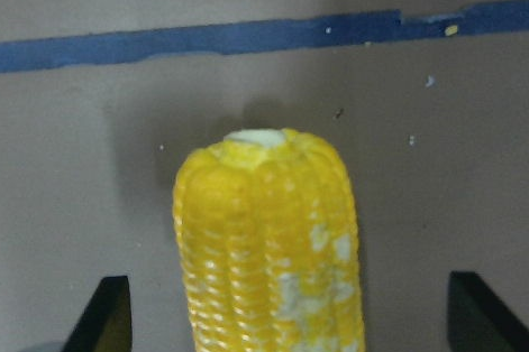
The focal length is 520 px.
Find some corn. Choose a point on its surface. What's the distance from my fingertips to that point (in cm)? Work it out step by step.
Where the fingertips would meet: pixel (284, 287), depth ≈ 16.0 cm
Corn: pixel (265, 215), depth ≈ 13.4 cm
Forward = object depth - fingertip depth = 13.4 - 16.0 = -2.6 cm
Right of the fingertips ≈ -0.7 cm
Down from the fingertips ≈ -2.8 cm
Straight-line distance = √(forward² + right² + down²) = √((-2.6)² + (-0.7)² + (-2.8)²) = 3.9 cm
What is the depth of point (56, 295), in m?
0.192
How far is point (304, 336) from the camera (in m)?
0.137
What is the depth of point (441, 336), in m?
0.192
